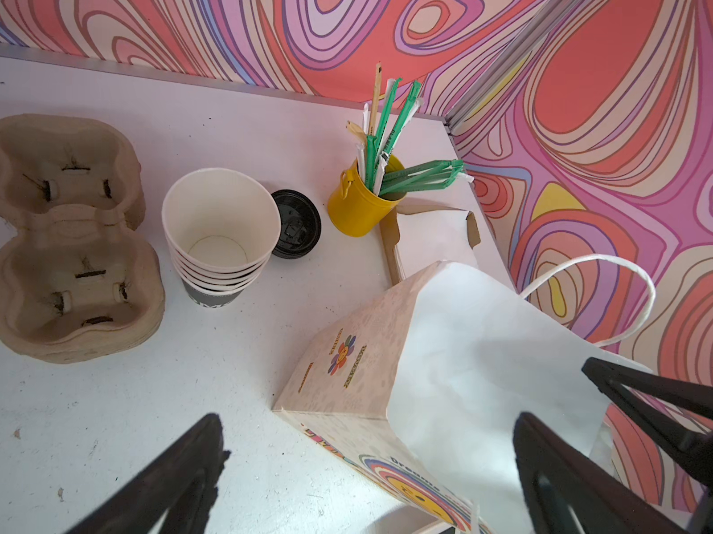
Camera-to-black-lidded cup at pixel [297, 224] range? 45.5 centimeters
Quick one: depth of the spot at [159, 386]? 33.6 centimeters
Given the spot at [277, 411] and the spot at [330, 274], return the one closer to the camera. the spot at [277, 411]
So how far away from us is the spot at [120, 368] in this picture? 32.7 centimeters
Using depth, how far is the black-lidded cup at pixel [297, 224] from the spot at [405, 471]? 33.7 centimeters
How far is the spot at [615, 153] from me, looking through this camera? 56.0 centimeters
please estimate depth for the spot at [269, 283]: 43.2 centimeters
